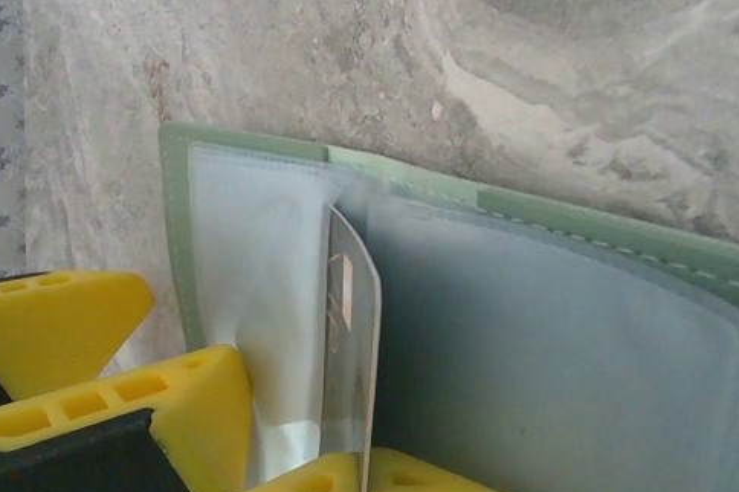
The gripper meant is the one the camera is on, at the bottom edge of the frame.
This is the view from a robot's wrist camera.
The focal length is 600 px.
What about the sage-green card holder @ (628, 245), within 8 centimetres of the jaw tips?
yes
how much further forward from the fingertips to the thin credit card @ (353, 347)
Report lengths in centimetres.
Close to 2.2 centimetres.
